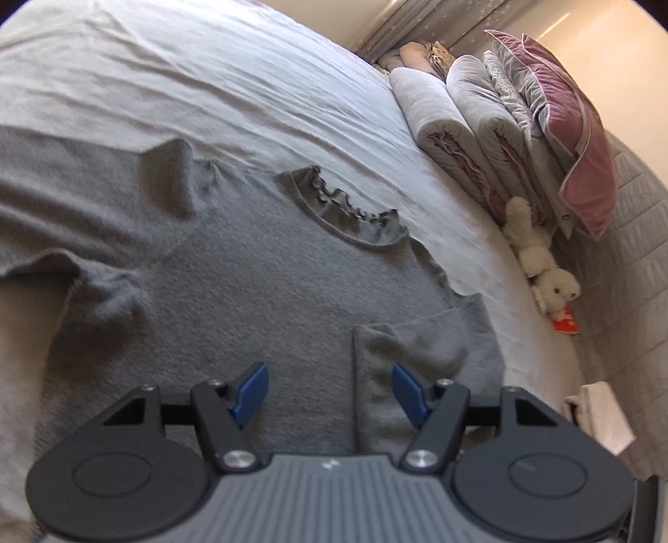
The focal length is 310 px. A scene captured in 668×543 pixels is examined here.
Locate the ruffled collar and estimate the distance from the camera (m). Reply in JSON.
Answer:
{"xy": [347, 209], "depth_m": 0.311}

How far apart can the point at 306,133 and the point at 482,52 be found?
2387 millimetres

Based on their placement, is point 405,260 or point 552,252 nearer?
point 405,260

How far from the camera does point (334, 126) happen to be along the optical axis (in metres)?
0.428

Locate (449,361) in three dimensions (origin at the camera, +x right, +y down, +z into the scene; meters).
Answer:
(0.117, 0.066, 0.284)

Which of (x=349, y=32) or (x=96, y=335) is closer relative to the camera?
(x=96, y=335)

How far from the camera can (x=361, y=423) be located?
0.191 meters

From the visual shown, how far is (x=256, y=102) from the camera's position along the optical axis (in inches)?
13.04

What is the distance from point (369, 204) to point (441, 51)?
1.936 meters

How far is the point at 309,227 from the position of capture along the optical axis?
26.2 cm

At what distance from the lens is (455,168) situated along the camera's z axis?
0.708m

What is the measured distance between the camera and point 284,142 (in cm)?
32.0

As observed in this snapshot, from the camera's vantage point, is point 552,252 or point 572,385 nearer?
point 572,385

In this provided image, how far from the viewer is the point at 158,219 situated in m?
0.173

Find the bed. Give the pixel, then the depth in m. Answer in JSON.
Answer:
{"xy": [209, 75], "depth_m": 0.304}

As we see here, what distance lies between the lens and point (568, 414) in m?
0.461

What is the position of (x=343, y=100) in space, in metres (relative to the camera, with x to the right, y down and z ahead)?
(0.027, -0.389, 0.542)

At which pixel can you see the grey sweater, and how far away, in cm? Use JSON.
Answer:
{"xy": [234, 301], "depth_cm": 18.2}

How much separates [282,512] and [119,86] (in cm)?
35.7

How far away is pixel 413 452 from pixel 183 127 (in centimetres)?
29.6
